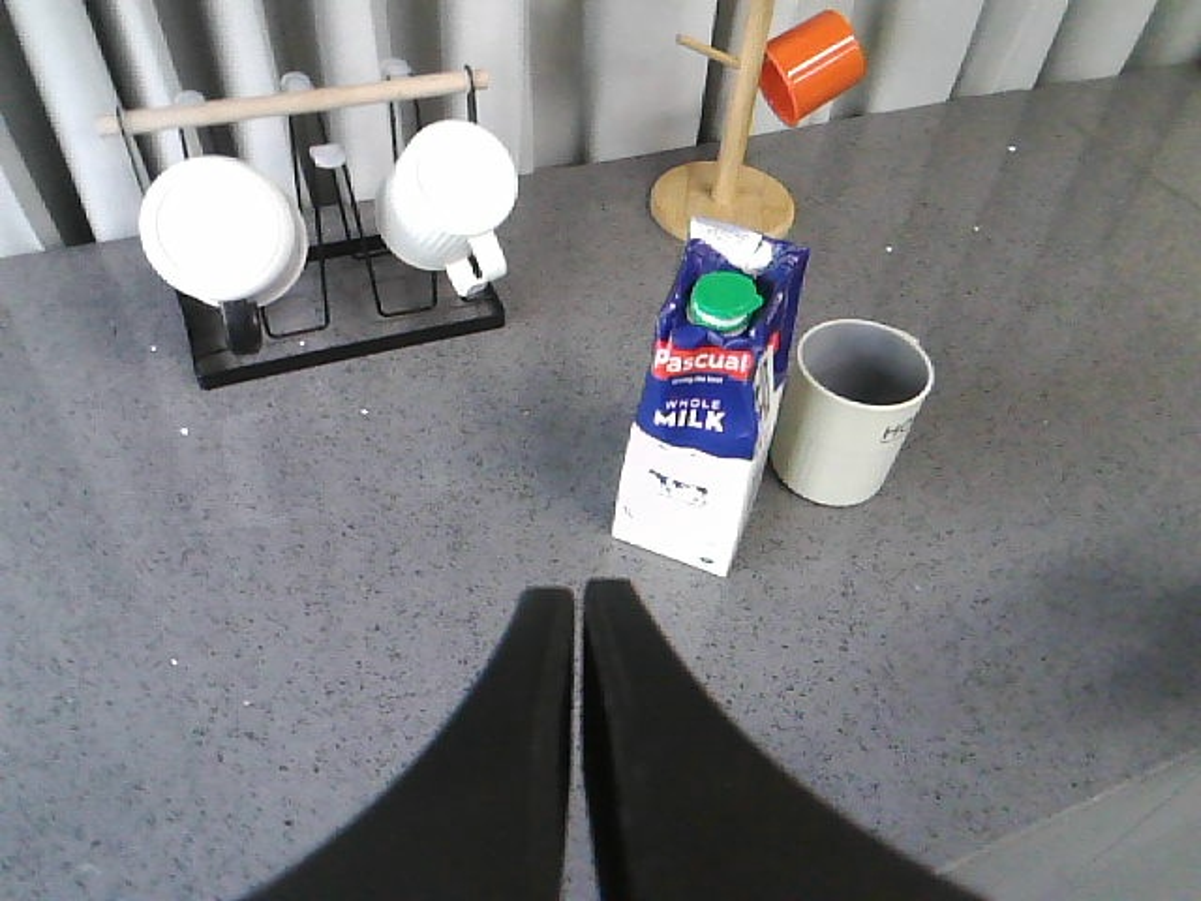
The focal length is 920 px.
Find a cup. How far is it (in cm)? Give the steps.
Pixel: (860, 383)
Edge pixels: (800, 494), (885, 325)
Size in pixels = sqrt((885 - 800)**2 + (494 - 325)**2) = 189 px
Real size ~ 12.0 cm
Depth = focal length * real size / size in pixels = 920 * 12.0 / 189 = 58.4 cm
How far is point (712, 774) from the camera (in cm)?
7.2
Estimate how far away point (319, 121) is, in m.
0.716
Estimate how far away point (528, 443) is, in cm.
62.7
